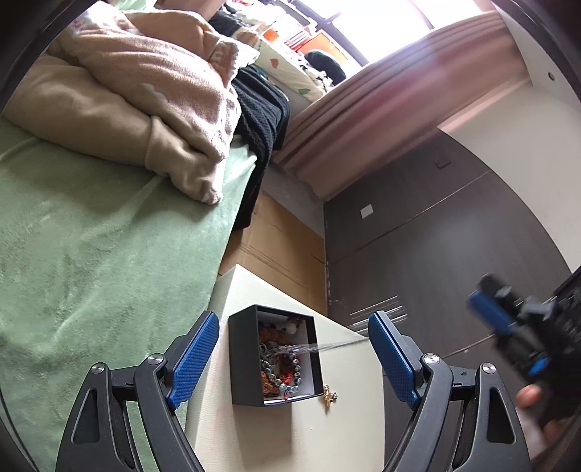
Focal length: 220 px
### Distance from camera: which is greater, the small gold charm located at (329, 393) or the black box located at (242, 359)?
the small gold charm

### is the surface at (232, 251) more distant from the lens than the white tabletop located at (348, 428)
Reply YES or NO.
YES

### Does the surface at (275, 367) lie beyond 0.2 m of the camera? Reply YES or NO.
YES

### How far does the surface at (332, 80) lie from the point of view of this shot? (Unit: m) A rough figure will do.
approximately 1.18 m

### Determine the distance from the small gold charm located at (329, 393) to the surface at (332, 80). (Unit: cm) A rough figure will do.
approximately 167 cm

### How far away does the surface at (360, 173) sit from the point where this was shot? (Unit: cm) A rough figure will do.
approximately 150 cm

